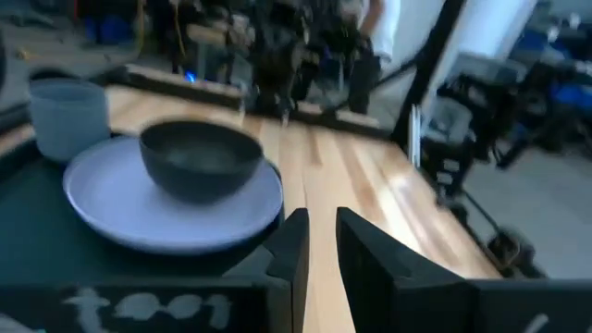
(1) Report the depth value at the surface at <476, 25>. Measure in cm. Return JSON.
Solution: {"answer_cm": 335.7}
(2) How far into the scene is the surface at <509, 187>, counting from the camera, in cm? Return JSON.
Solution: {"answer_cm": 311.9}
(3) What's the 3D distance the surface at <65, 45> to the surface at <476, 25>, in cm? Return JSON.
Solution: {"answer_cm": 458.2}
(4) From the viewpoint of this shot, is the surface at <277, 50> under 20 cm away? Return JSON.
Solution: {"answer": false}
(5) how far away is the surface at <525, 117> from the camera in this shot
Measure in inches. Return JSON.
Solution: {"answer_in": 30.9}
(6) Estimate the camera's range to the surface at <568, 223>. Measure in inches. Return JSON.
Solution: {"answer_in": 105.7}
